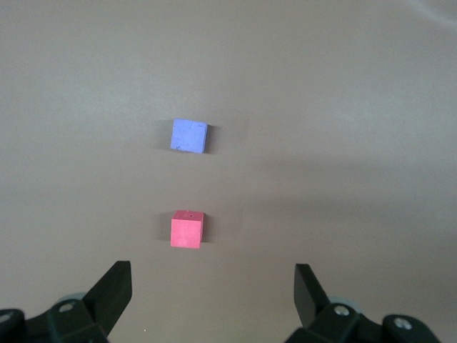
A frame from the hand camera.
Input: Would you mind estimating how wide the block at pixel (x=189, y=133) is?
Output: 6.4 cm
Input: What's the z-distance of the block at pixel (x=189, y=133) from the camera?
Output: 53.0 cm
